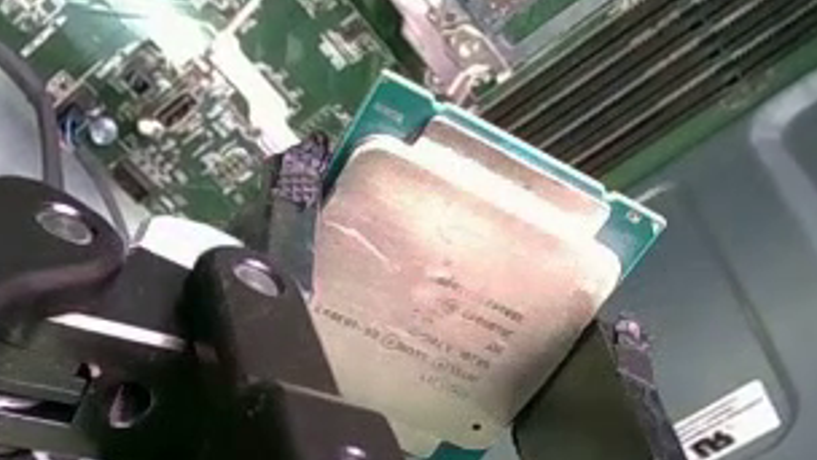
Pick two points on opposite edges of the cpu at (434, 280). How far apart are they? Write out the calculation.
True span: about 4.0 cm
Endpoints: (317, 216), (565, 351)
Span in the image = sqrt((565 - 317)^2 + (351 - 216)^2) = 282 px
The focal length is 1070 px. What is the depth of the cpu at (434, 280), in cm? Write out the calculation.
Depth = focal length * true span / span in the image = 1070 * 4.0 / 282 = 15.2 cm
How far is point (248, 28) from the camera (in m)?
0.296
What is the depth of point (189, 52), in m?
0.300
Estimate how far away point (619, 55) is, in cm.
29.6
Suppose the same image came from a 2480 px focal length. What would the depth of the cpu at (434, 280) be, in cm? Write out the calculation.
Depth = focal length * true span / span in the image = 2480 * 4.0 / 282 = 35.2 cm
